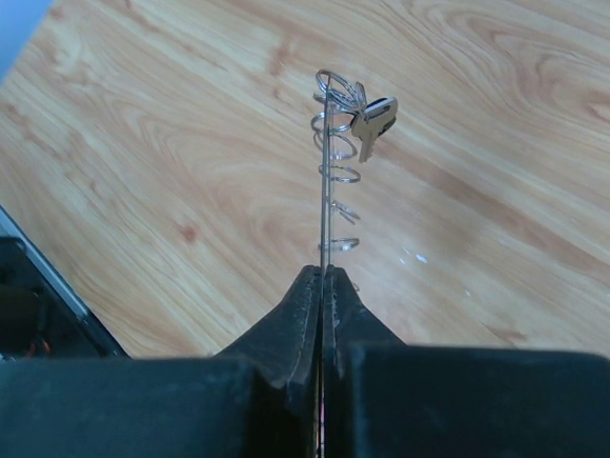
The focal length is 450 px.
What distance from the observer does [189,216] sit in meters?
0.394

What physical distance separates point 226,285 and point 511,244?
0.708ft

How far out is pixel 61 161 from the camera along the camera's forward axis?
471 mm

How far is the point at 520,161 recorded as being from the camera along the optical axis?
0.967 ft

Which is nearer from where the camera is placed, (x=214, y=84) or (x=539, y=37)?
(x=539, y=37)

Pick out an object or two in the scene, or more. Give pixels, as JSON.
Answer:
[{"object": "keyring", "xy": [347, 180]}, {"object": "silvery key", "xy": [373, 120]}]

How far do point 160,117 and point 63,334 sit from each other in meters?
0.216

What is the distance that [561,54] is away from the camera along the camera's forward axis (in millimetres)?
296

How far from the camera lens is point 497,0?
0.320m

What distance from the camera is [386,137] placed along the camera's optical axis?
33.5 cm

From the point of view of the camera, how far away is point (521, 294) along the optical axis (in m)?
0.281

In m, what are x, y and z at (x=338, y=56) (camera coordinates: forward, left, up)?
(0.364, -0.027, 0.141)

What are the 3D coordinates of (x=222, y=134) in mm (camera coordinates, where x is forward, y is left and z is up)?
(396, 72, 83)

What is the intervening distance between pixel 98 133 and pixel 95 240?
110 mm

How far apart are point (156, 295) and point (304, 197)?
0.514 feet

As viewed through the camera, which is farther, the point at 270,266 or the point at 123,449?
the point at 270,266

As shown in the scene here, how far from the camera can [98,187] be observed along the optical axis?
1.457ft

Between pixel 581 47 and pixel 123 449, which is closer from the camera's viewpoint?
pixel 123 449
